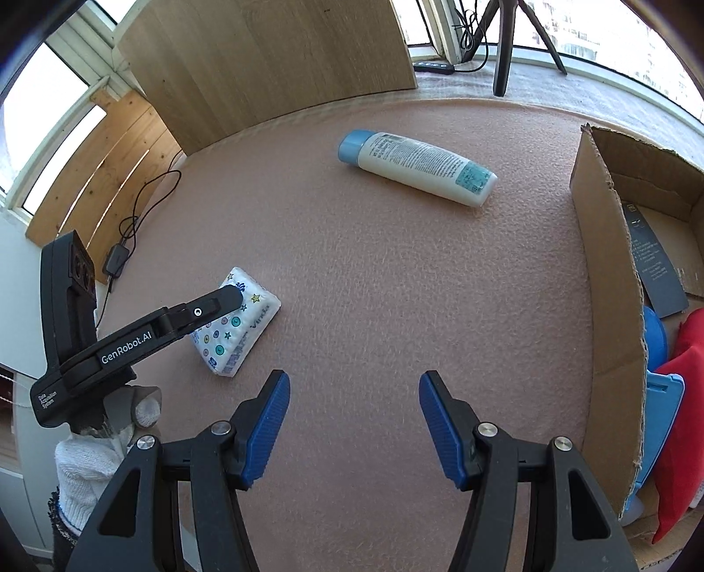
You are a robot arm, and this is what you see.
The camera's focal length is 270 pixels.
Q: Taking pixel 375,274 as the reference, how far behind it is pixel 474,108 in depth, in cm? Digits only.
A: 3.2
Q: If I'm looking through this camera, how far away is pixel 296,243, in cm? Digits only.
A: 23.0
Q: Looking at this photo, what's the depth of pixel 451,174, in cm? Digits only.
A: 17.2
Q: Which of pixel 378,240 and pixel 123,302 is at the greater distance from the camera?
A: pixel 123,302
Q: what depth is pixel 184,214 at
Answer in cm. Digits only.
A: 36.2
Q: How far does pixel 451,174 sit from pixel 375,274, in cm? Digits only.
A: 9.4
